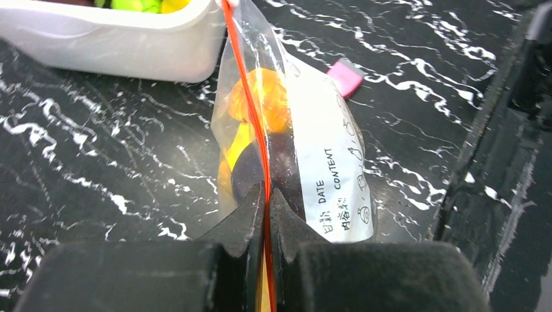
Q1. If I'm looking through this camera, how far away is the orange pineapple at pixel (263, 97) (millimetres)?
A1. 154 mm

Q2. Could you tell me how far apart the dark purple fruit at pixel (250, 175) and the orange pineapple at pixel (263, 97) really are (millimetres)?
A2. 44 mm

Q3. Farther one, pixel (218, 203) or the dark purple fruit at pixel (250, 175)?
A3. pixel (218, 203)

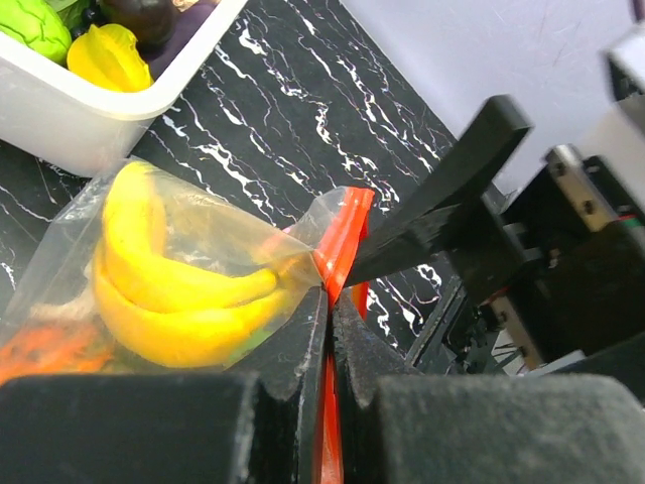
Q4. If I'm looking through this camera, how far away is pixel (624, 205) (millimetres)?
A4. 161 mm

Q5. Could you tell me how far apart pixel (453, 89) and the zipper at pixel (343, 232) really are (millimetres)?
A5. 668 mm

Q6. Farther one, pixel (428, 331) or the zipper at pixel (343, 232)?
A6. pixel (428, 331)

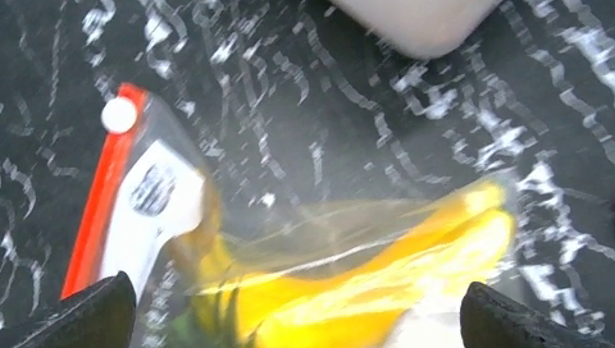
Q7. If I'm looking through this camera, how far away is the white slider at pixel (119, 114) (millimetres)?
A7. 277 mm

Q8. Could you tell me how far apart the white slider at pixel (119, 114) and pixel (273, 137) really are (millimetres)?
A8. 117 mm

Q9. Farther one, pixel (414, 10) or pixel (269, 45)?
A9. pixel (269, 45)

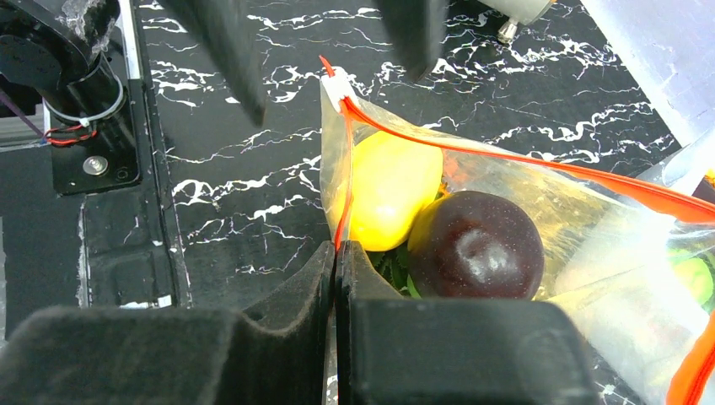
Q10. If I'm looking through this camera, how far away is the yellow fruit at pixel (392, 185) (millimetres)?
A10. 181 mm

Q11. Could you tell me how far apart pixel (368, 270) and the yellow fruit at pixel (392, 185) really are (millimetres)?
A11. 81 mm

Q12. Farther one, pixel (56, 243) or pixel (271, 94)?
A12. pixel (271, 94)

